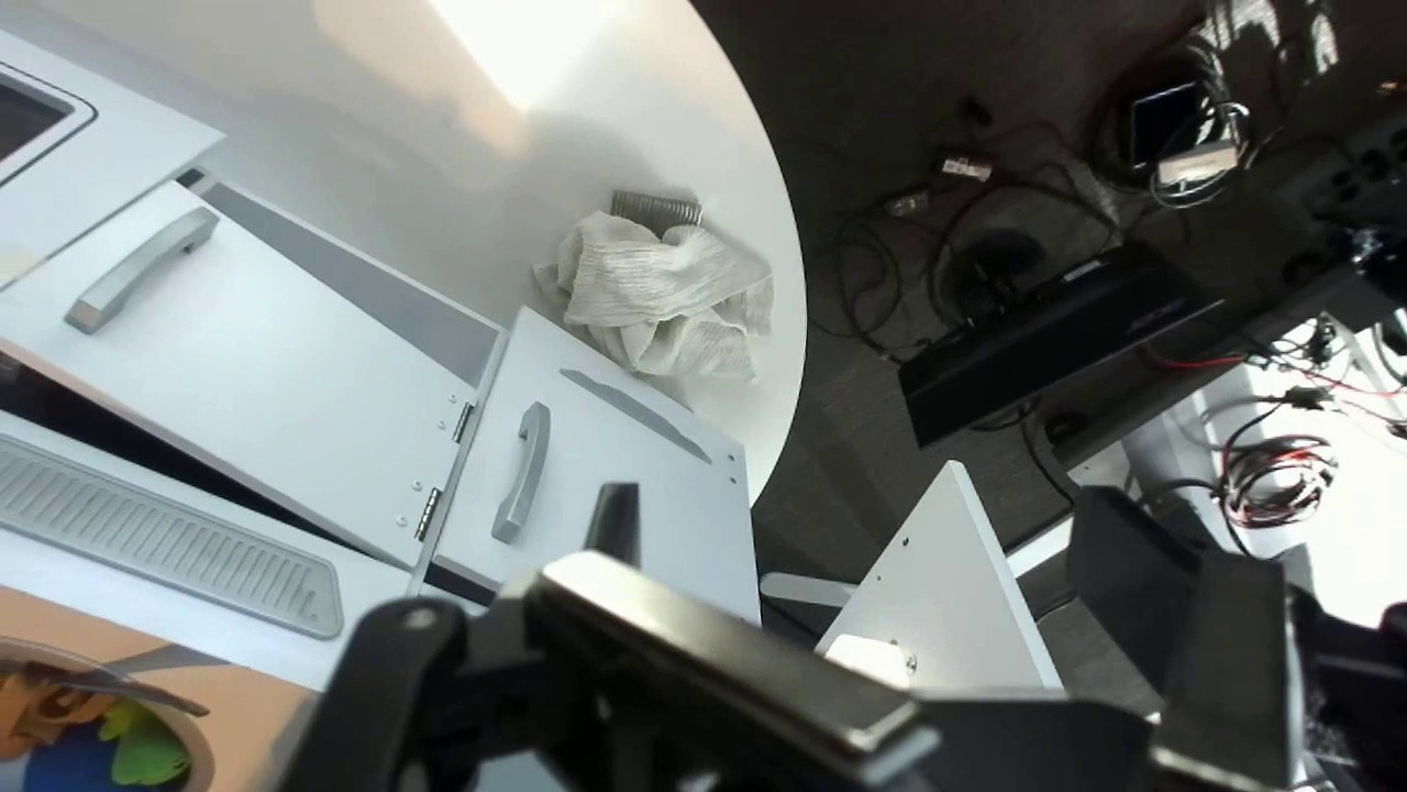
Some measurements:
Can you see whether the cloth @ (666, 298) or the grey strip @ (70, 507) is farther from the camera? cloth
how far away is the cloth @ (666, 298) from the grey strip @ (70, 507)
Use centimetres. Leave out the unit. 43.7
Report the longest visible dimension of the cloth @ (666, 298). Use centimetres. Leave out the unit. 21.8
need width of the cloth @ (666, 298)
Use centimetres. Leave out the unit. 12.2
